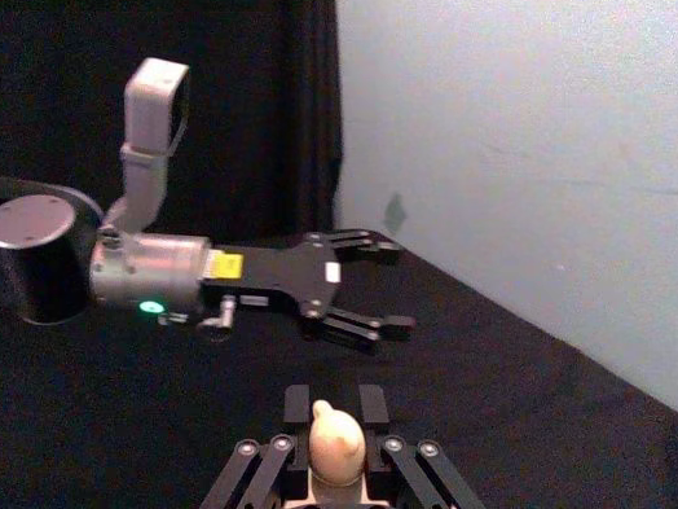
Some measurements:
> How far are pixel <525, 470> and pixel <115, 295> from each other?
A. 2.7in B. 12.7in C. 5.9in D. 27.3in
B
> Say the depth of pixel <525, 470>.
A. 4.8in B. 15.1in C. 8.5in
B
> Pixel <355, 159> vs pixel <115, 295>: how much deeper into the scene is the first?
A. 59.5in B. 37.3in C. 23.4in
C
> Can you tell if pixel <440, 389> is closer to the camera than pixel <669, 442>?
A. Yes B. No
B
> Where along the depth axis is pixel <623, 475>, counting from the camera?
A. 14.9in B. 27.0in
A
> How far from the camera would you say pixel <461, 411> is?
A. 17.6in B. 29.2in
A
